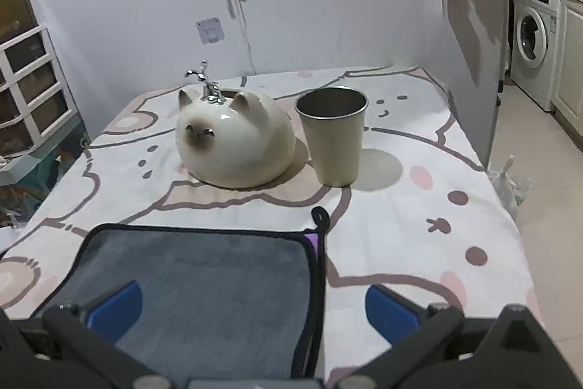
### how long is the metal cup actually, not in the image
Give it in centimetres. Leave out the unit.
11.9

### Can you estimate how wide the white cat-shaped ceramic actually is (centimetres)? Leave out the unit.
16.1

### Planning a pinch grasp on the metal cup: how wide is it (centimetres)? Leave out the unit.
6.6

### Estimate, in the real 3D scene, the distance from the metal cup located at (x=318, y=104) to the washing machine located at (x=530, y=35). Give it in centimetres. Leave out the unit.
252.6

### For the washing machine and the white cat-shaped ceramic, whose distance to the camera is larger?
washing machine

